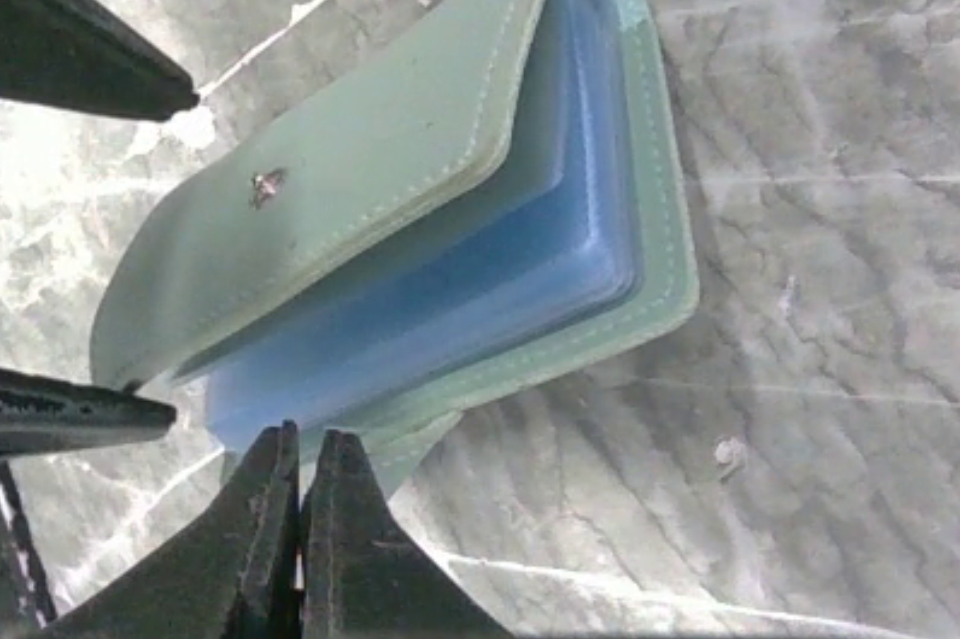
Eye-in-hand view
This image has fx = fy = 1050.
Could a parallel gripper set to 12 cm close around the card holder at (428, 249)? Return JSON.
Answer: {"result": true}
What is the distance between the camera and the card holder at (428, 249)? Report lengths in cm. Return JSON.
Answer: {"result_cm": 16.3}
